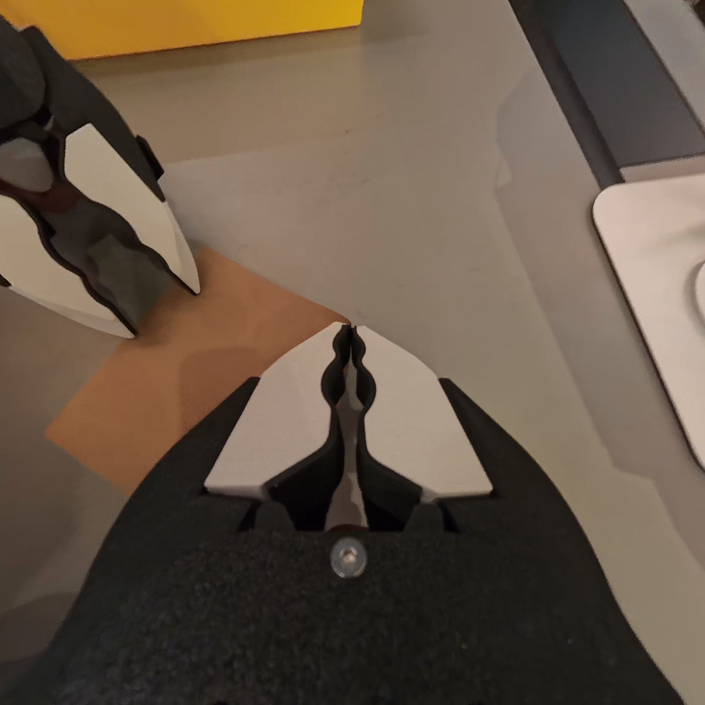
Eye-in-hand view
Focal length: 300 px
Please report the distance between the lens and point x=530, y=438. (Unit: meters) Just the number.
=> 0.189
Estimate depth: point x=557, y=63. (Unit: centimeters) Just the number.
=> 27.2
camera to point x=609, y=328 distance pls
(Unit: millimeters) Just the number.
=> 209
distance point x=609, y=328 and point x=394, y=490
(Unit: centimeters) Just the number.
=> 22.8
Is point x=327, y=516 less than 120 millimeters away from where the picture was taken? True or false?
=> False.
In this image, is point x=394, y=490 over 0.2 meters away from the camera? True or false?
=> False.
